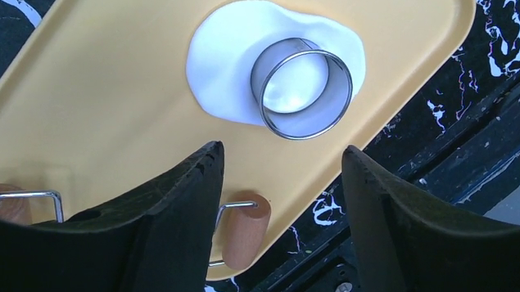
Q1. Where should a highlight box go to cover the yellow tray located at (89, 120), right or left?
A1. left

Q2. In standard image coordinates, is the x value of the yellow tray located at (89, 120) less than half the image width?
A2. yes

